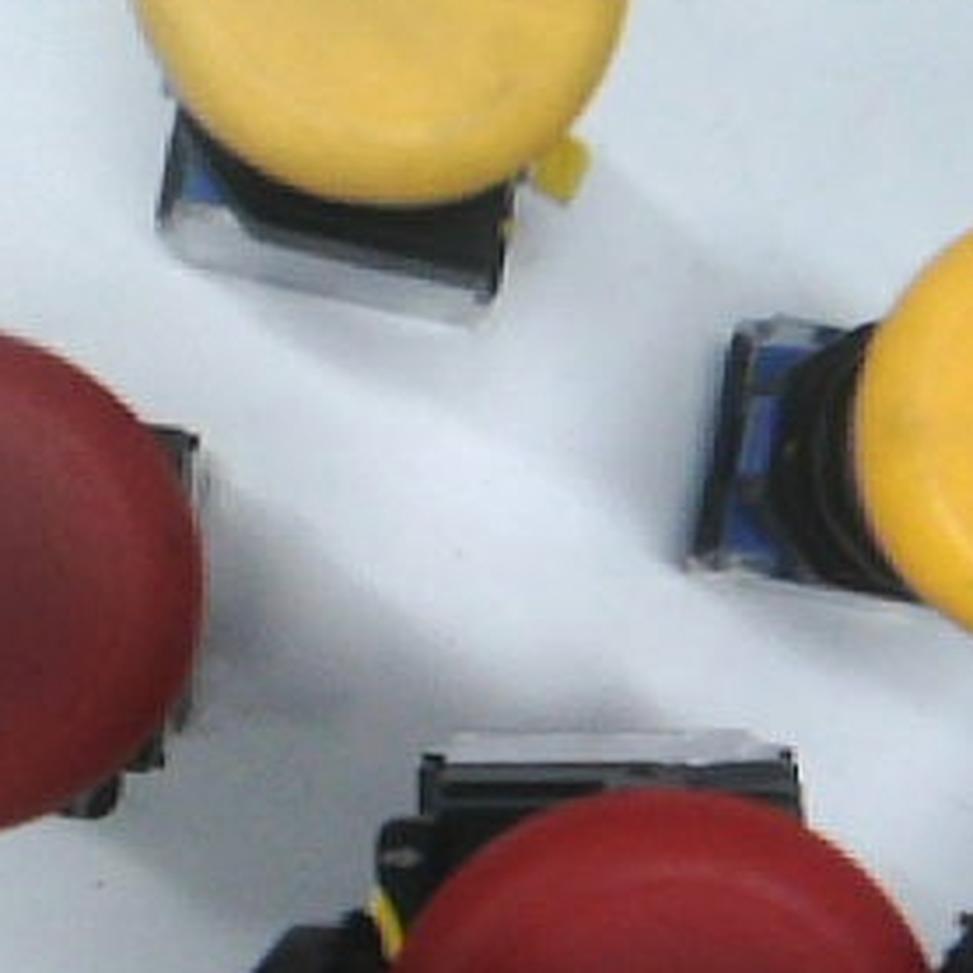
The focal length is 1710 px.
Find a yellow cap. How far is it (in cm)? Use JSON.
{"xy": [383, 47], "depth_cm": 13.2}
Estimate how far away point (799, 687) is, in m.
0.219
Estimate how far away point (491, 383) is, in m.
0.210
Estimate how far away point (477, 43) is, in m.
0.133
